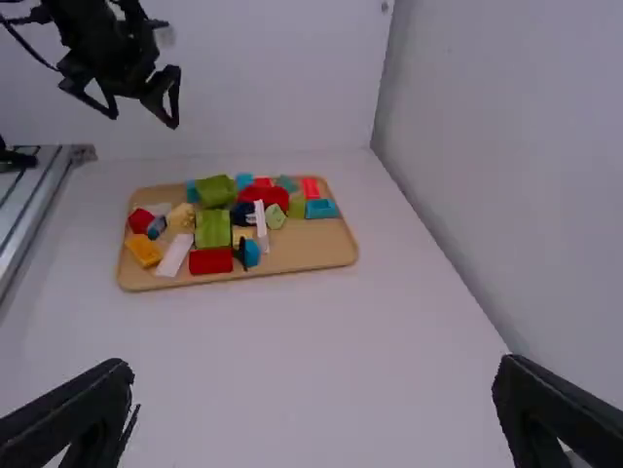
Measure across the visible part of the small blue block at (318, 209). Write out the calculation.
Actual size ≈ 5.8 cm
Edges: (306, 209), (337, 209)
Size in pixels = 337 - 306 = 31 px
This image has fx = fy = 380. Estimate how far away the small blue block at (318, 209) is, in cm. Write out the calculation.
Depth = focal length × actual size / size in pixels = 380 × 5.8 / 31 = 71.1 cm
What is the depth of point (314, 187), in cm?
76.5
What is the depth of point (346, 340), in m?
0.52
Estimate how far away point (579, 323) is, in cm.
44.2
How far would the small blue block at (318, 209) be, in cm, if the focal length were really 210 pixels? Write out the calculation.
Depth = focal length × actual size / size in pixels = 210 × 5.8 / 31 = 39.3 cm
